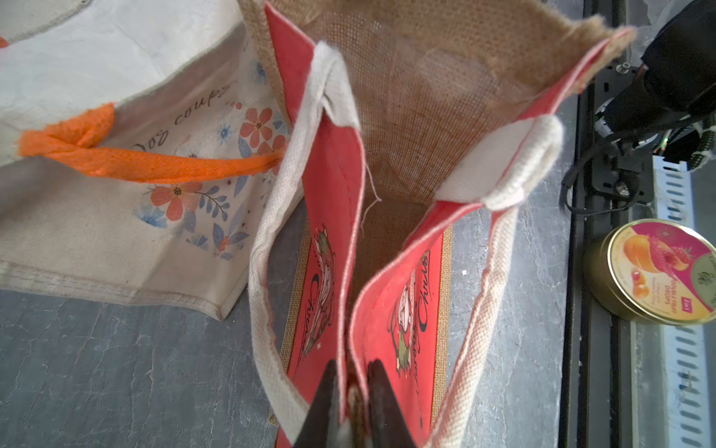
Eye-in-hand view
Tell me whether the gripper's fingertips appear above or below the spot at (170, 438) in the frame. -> In the frame, the gripper's fingertips are above the spot at (170, 438).
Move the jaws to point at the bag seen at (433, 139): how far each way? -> Aiming the tool tip at the bag seen at (433, 139) without moving forward requires 5.8 cm right and 5.9 cm up.
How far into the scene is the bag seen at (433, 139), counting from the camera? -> The camera's distance to the bag seen at (433, 139) comes out to 18.5 cm.
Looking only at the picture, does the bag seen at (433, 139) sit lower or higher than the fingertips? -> The bag seen at (433, 139) is higher in the picture.
